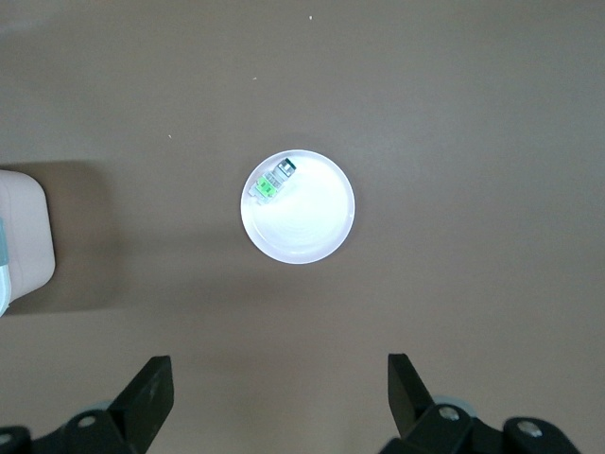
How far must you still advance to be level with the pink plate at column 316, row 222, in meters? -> 0.447
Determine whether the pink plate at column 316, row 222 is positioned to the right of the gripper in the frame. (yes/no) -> Yes
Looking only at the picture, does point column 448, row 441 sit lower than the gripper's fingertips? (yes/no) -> Yes
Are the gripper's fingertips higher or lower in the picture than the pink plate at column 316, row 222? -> Lower
